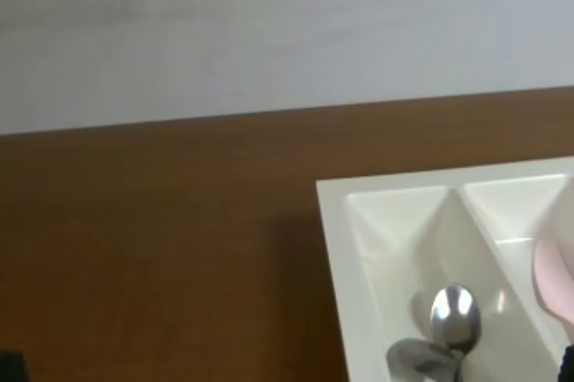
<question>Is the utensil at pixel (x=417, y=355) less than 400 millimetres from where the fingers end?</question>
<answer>yes</answer>
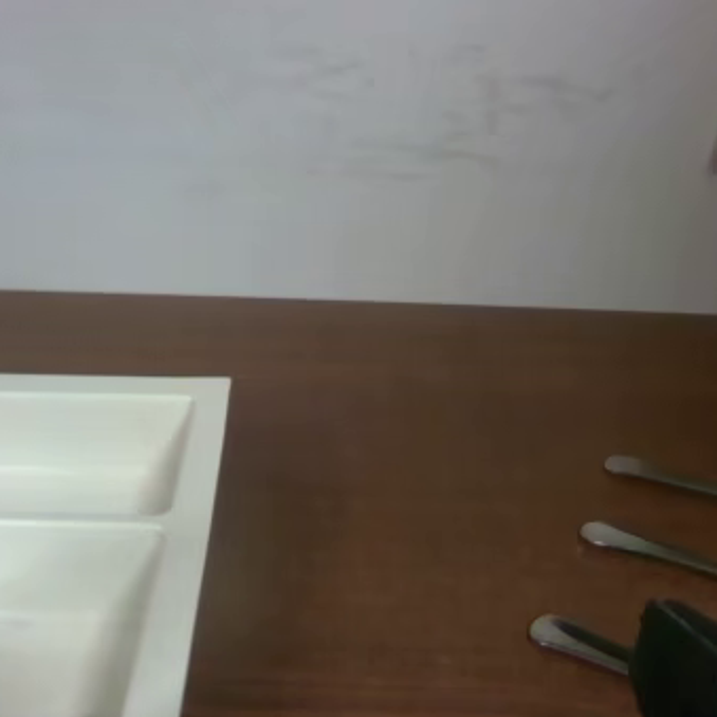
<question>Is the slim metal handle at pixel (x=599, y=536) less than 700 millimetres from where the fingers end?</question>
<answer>yes</answer>
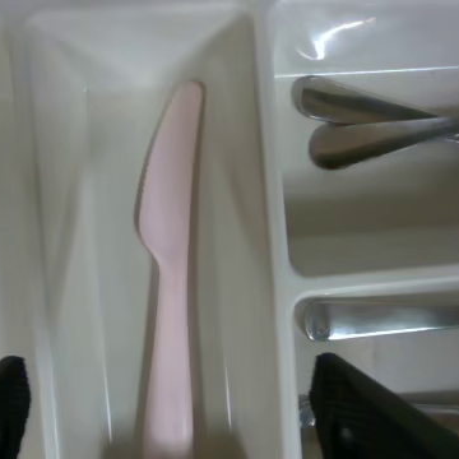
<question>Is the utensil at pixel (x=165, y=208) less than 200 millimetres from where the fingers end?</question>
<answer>yes</answer>
